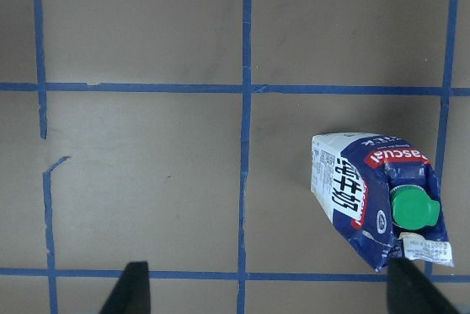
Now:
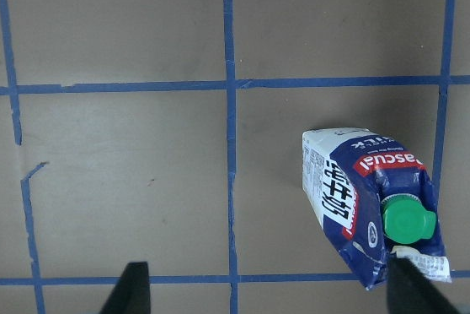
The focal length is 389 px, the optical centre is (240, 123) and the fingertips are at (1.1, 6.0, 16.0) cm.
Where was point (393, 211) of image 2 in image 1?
[400, 199]
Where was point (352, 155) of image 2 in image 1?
[362, 151]
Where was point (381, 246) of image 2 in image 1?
[389, 230]
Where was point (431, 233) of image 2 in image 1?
[435, 220]
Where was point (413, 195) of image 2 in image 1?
[419, 186]
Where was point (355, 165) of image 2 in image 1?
[366, 158]
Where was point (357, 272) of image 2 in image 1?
[366, 257]
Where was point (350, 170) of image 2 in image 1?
[361, 163]
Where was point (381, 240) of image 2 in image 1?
[390, 225]
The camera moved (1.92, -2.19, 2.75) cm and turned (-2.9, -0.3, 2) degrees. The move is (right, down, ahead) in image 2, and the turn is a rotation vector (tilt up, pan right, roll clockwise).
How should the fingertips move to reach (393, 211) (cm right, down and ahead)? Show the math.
Match in image 1: (400, 199)
Lens distortion: small
Corrected for the turn = (400, 199) rotated by (2.9, 0.3, -2) degrees = (403, 173)
Shift in y = 173 − 211 = -38 px
Pixels from centre = 173 − 123 = 50 px
Depth = (focal length × move down − pixels from centre × move ahead) / shift = (389 × (-2.19) − 50 × 2.75) / (-38) = (-851.91 − 137.5) / (-38) = -989.41 / (-38) = 26.0 cm
Right of the camera = (x − centre x) × depth / focal length = (393 − 240) × 26.0 / 389 = 10.2 cm
Down from the camera = (y − centre y) × depth / focal length = (211 − 123) × 26.0 / 389 = 5.9 cm
From the fingertips = (right, down, depth) − fingertips = (10.2, 5.9, 26.0) − (1.1, 6.0, 16.0) = (9.1, -0.1, 10.0) cm
Between the fingers? no
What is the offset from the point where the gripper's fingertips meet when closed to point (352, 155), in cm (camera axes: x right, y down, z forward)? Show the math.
Match in image 1: (362, 151)
Lens distortion: small
Corrected for the turn = (362, 151) rotated by (2.9, 0.3, -2) degrees = (365, 127)
Shift in y = 127 − 155 = -28 px
Pixels from centre = 127 − 123 = 4 px
Depth = (focal length × move down − pixels from centre × move ahead) / shift = (389 × (-2.19) − 4 × 2.75) / (-28) = (-851.91 − 11) / (-28) = -862.91 / (-28) = 30.8 cm
Right of the camera = (x − centre x) × depth / focal length = (352 − 240) × 30.8 / 389 = 8.9 cm
Down from the camera = (y − centre y) × depth / focal length = (155 − 123) × 30.8 / 389 = 2.5 cm
From the fingertips = (right, down, depth) − fingertips = (8.9, 2.5, 30.8) − (1.1, 6.0, 16.0) = (7.8, -3.5, 14.8) cm
Between the fingers? no
